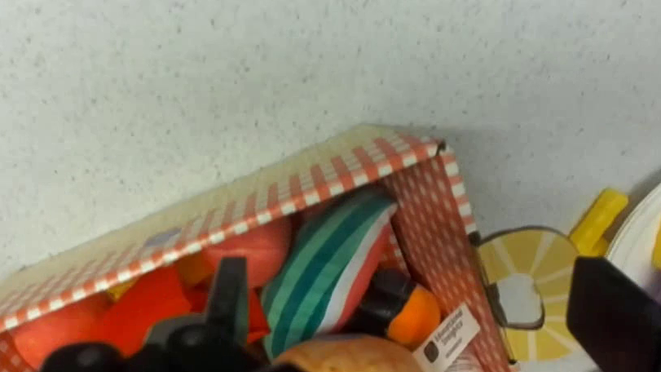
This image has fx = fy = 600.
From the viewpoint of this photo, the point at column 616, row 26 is 34cm away.
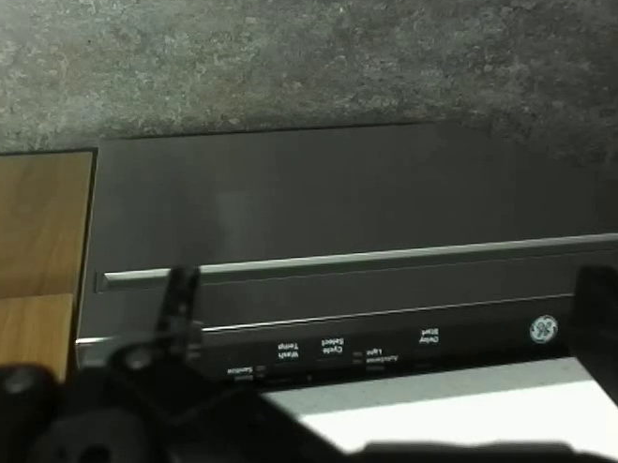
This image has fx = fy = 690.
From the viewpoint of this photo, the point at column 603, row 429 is 46cm away.
